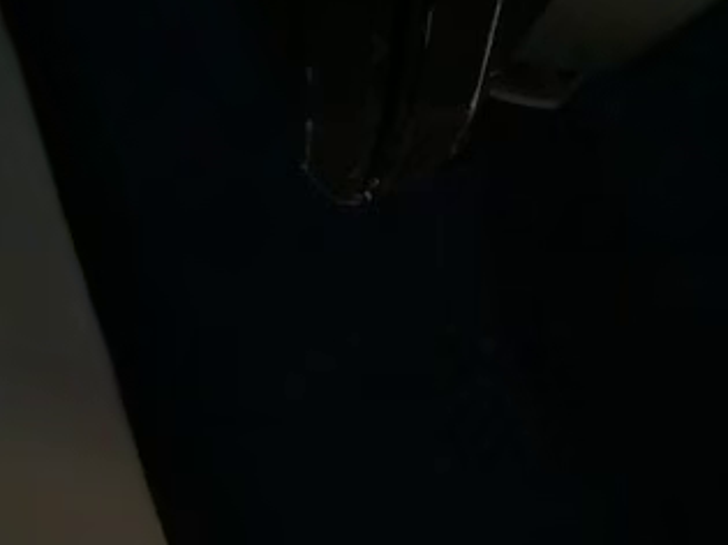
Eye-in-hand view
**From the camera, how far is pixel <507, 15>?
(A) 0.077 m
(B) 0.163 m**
(A)

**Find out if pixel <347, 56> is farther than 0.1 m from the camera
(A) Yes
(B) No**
(B)

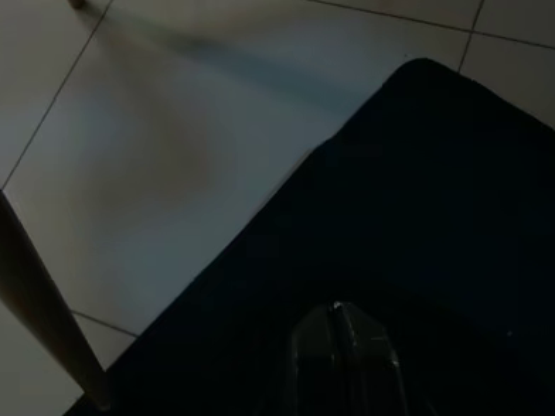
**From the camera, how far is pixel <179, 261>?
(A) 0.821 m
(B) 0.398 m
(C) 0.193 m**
(A)

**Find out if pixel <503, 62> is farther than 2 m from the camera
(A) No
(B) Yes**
(A)

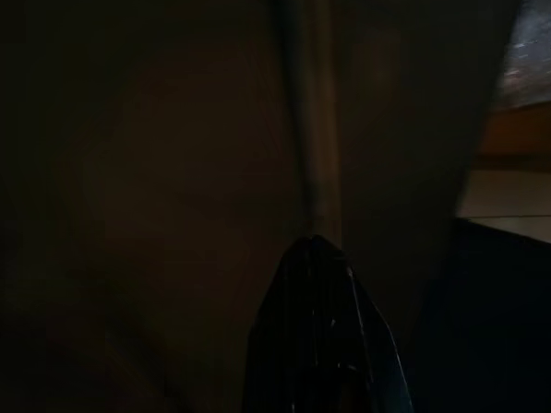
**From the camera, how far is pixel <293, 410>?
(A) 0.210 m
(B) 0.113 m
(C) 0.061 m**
(C)

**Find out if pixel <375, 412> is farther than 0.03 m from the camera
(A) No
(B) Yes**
(B)

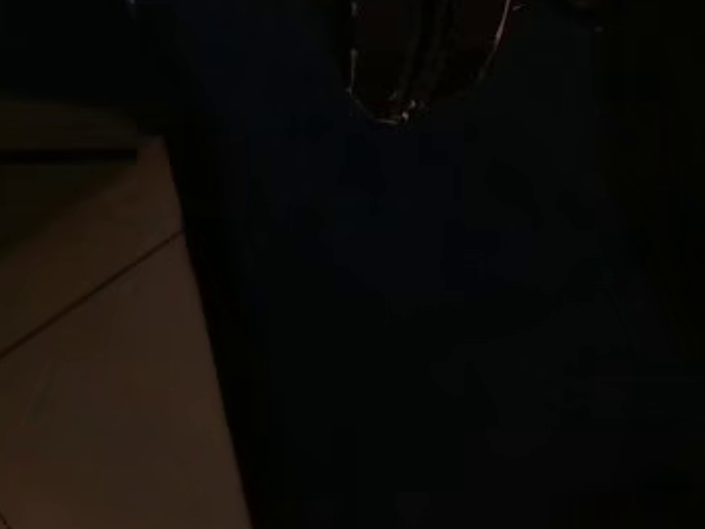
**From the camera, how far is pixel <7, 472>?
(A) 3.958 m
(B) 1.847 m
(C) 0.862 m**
(C)

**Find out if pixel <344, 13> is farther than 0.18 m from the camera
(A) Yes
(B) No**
(B)

